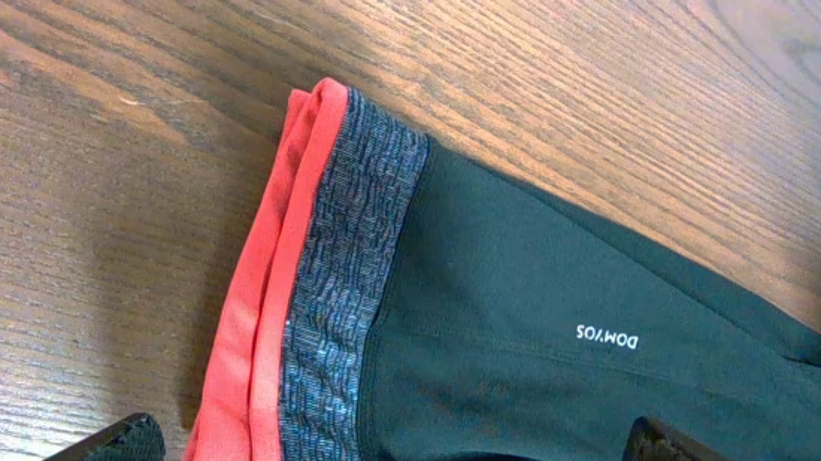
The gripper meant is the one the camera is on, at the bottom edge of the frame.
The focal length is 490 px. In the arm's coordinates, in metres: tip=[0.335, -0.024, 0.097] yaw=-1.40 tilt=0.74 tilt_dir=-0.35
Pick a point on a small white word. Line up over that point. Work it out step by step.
Small white word: pixel (587, 333)
Where the gripper would land: (290, 403)
Error right in the picture ≈ 0.157 m
Error up in the picture ≈ 0.029 m
Picture right, in the arm's axes = (cos(yaw), sin(yaw)) = (cos(-1.40), sin(-1.40)) = (0.170, -0.985)
Picture up, in the arm's axes = (-sin(yaw), cos(yaw)) = (0.985, 0.170)
Move = error right × picture right + error up × picture up = 0.157 × (0.170, -0.985) + 0.029 × (0.985, 0.170) = (0.055, -0.150) m
Goal = tip + move = (0.335, -0.024) + (0.055, -0.150) = (0.390, -0.174) m
Length of the move = √(0.055² + (-0.150)²) = 0.160 m
Already lined up (within 0.02 m)? 0.160 ≥ 0.02, so no
